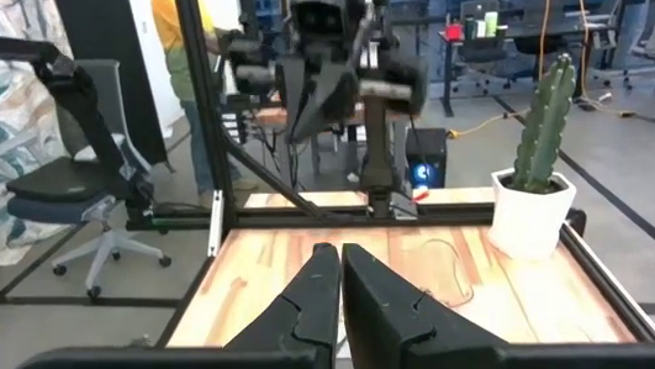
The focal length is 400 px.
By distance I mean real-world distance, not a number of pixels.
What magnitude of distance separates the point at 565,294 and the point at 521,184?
207 mm

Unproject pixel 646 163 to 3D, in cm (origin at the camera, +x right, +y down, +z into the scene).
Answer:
(230.1, -14.9, 298.7)

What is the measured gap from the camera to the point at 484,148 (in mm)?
3434

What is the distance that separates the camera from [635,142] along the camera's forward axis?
334.1cm

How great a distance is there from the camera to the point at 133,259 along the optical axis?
2.33m

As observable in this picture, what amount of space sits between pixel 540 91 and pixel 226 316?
0.67 meters

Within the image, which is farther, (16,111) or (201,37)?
(16,111)

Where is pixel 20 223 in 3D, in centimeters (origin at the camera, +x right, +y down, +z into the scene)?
(-199.6, 25.6, 248.6)

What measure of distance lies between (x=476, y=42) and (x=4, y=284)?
432.4 centimetres

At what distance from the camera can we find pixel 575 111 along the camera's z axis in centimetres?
415.2

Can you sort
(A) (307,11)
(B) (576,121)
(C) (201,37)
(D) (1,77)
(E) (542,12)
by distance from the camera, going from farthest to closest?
1. (E) (542,12)
2. (B) (576,121)
3. (D) (1,77)
4. (C) (201,37)
5. (A) (307,11)

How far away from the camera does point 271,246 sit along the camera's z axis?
0.90 m

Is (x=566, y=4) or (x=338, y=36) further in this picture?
(x=566, y=4)

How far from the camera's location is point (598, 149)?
3.27 metres

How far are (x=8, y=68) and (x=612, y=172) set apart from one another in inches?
159.95

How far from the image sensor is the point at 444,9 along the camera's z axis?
15.463ft

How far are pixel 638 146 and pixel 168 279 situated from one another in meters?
3.60

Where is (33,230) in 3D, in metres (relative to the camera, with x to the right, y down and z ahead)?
(-1.965, 0.305, 2.566)

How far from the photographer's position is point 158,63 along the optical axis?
139.50 inches

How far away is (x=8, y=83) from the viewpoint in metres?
2.38

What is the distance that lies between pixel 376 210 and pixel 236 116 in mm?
1275

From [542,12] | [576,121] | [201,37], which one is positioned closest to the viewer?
[201,37]

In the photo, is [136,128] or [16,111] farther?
[136,128]
